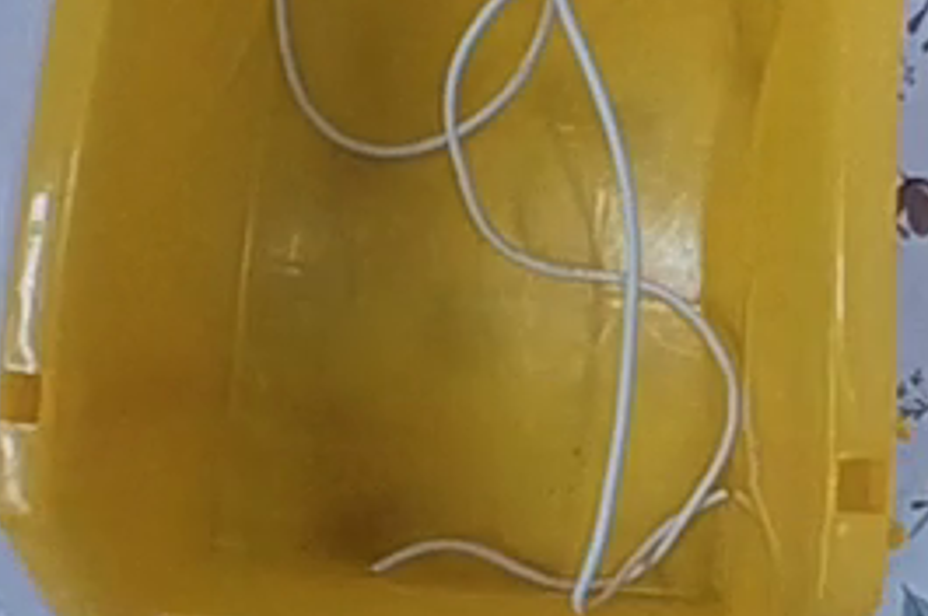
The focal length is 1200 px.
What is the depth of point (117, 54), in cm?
16.6
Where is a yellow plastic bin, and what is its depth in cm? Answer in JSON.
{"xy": [274, 376], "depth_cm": 22.9}
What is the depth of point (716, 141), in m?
0.227
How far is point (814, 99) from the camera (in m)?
0.168
